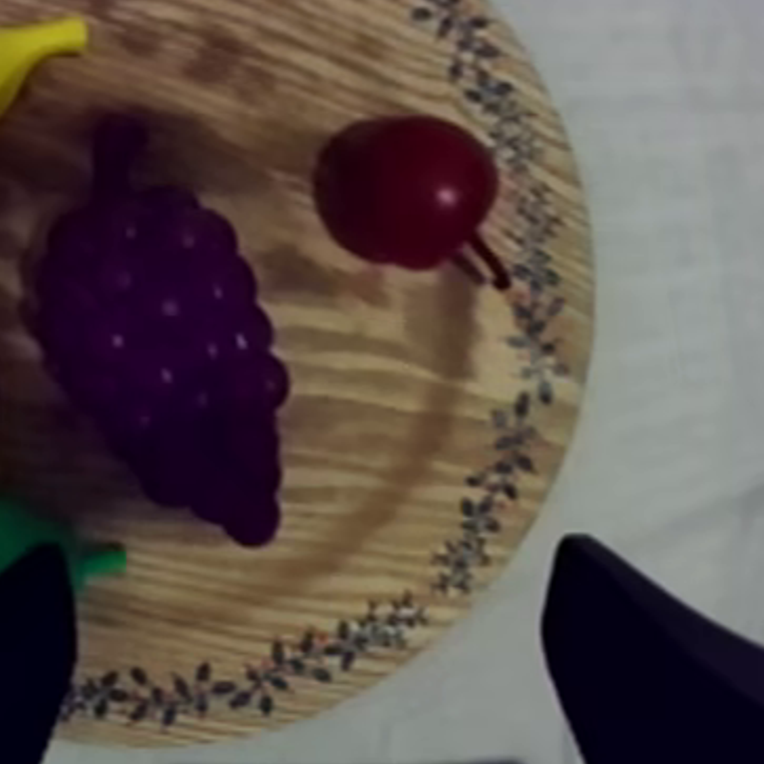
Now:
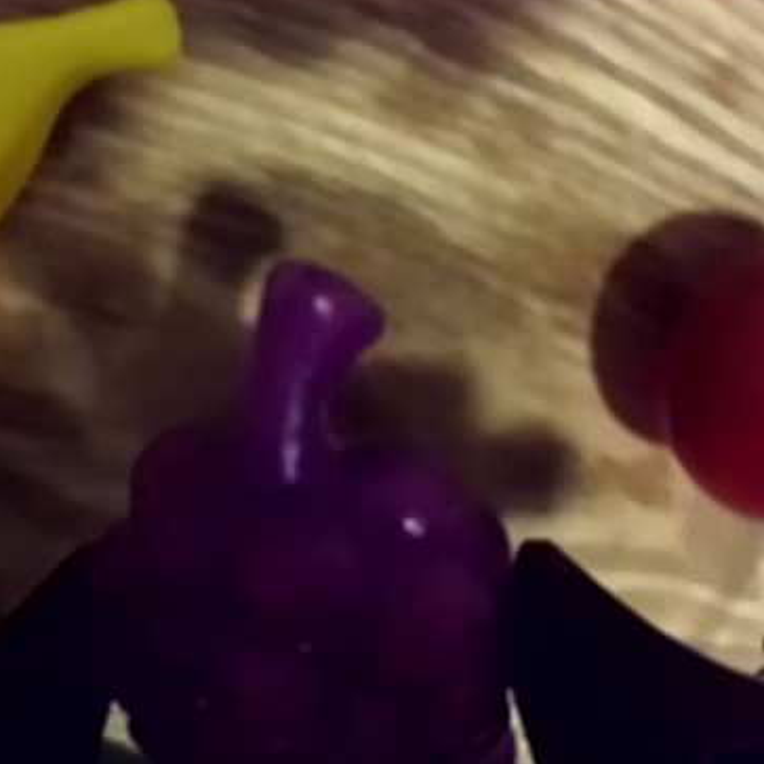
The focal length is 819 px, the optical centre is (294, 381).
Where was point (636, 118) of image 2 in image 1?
[323, 71]
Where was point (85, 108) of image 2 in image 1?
[37, 76]
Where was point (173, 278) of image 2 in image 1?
[79, 163]
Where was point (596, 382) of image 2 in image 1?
[321, 220]
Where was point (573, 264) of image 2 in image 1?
[297, 151]
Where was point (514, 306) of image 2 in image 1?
[264, 175]
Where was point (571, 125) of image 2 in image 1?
[286, 77]
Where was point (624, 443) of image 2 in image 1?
[347, 260]
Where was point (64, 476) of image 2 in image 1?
[14, 283]
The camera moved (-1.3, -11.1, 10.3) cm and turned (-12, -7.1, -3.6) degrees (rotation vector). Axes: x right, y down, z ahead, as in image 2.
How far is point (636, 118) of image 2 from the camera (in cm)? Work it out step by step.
In image 1: (323, 71)
Lens distortion: too large to triangulate
Estimated depth ≈ 13.5 cm
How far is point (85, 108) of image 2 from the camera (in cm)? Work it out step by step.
In image 1: (37, 76)
Lens distortion: too large to triangulate
Estimated depth ≈ 13.0 cm
